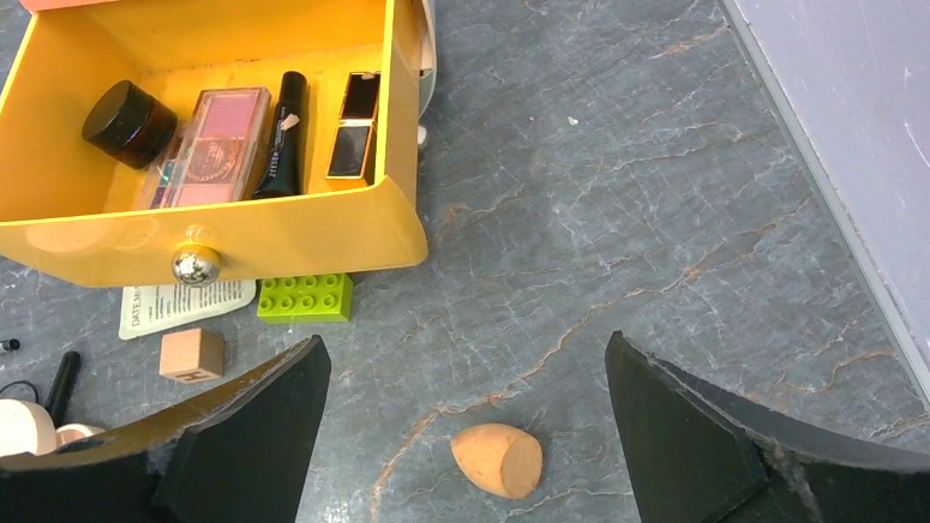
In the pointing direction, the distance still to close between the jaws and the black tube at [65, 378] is 112 millimetres.
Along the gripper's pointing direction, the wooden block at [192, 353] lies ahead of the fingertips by 109 millimetres.
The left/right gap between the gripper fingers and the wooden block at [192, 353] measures 191 millimetres left.
